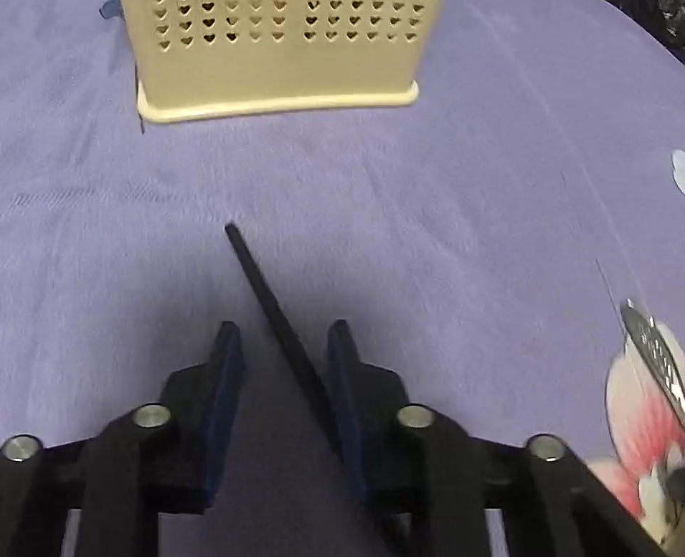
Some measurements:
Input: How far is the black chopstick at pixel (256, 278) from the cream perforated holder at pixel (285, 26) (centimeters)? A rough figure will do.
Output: 10 cm
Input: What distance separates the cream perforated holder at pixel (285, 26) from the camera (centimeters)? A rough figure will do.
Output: 15 cm
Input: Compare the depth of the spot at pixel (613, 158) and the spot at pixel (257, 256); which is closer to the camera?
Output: the spot at pixel (257, 256)
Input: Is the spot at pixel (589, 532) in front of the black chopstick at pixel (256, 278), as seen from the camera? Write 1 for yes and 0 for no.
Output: 1
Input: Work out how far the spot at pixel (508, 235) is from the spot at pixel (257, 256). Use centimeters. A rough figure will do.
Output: 10 cm
